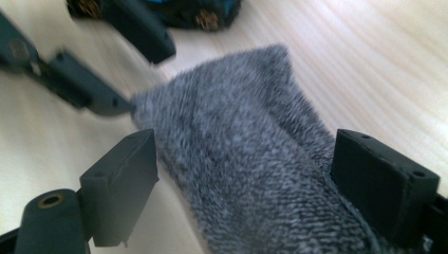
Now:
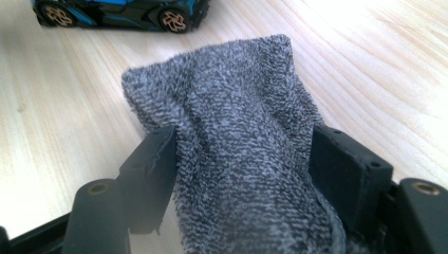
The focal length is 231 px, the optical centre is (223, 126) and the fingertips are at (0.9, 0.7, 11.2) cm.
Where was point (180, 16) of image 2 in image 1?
[214, 16]
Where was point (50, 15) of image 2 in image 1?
[82, 6]
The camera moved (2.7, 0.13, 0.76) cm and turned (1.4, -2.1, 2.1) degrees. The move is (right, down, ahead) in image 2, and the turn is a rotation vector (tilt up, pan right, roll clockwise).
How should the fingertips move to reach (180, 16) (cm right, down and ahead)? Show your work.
Match in image 1: (214, 16)
Lens distortion: small
Corrected for the turn = (214, 16) rotated by (-1.4, 2.1, -2.1) degrees = (219, 23)
Shift in x = 219 - 180 = 39 px
Pixels from centre = 219 - 223 = -4 px
Depth = (focal length * move right - pixels from centre * move ahead) / shift = (231 * 2.7 - (-4) * 0.76) / 39 = (623.7 - (-3.04)) / 39 = 626.74 / 39 = 16.1 cm
Right of the camera ~ -3.1 cm
Down from the camera ~ -7.8 cm
Offset = (right, down, depth) - fingertips = (-3.1, -7.8, 16.1) - (0.9, 0.7, 11.2) = (-4.0, -8.5, 4.9) cm
Would the fingertips close on that exact spot? no
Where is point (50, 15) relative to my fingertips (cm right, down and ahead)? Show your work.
Match in image 1: (82, 6)
Lens distortion: small
Corrected for the turn = (82, 6) rotated by (-1.4, 2.1, -2.1) degrees = (91, 20)
Shift in x = 91 - 50 = 41 px
Pixels from centre = 91 - 223 = -132 px
Depth = (focal length * move right - pixels from centre * move ahead) / shift = (231 * 2.7 - (-132) * 0.76) / 41 = (623.7 - (-100.32)) / 41 = 724.02 / 41 = 17.7 cm
Right of the camera ~ -13.5 cm
Down from the camera ~ -8.6 cm
Offset = (right, down, depth) - fingertips = (-13.5, -8.6, 17.7) - (0.9, 0.7, 11.2) = (-14.4, -9.3, 6.5) cm
Would the fingertips close on that exact spot? no
